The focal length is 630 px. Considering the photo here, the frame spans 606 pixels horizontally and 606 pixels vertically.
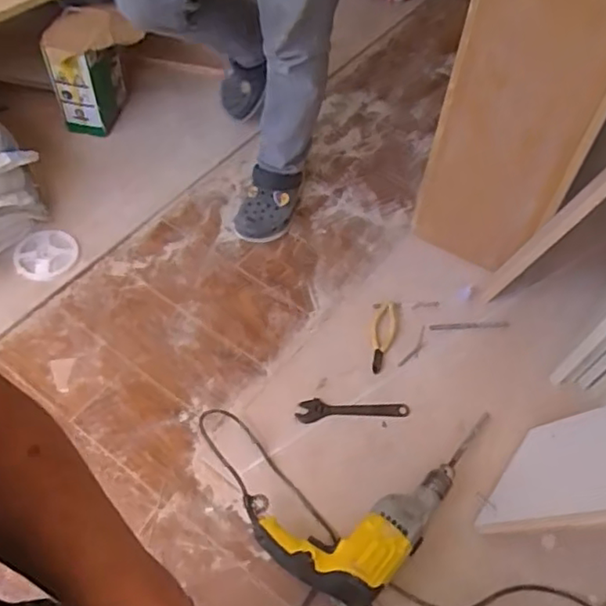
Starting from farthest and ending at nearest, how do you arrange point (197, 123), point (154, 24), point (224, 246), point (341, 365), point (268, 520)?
point (197, 123) > point (224, 246) > point (341, 365) > point (154, 24) > point (268, 520)

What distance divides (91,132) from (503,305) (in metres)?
0.967

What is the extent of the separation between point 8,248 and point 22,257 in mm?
36

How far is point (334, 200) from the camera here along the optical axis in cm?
135.8

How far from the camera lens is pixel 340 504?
3.295 ft

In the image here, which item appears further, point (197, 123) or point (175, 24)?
point (197, 123)

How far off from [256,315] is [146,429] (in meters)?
0.299

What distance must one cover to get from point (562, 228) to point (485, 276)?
0.231 metres

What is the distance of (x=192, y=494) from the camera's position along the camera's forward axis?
99.8 centimetres

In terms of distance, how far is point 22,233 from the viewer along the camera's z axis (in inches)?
48.56

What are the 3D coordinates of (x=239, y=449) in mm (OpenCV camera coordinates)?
(-104, 240, 1022)

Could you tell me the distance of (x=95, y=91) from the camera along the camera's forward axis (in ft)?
4.385

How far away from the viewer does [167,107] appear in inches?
55.85

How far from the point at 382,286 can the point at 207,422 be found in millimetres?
434

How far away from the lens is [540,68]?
0.952 m

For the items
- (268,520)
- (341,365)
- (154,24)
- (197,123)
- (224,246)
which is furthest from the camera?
(197,123)

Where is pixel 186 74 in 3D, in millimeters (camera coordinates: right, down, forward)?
(-285, -560, 1541)

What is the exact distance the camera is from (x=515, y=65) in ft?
3.179

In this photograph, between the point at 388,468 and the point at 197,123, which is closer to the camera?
the point at 388,468

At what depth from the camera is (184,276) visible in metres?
1.231

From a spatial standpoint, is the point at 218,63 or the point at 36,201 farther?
the point at 218,63

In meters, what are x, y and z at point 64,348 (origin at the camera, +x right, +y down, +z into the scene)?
(-0.424, 0.080, 1.112)

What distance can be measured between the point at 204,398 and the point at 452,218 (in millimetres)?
590
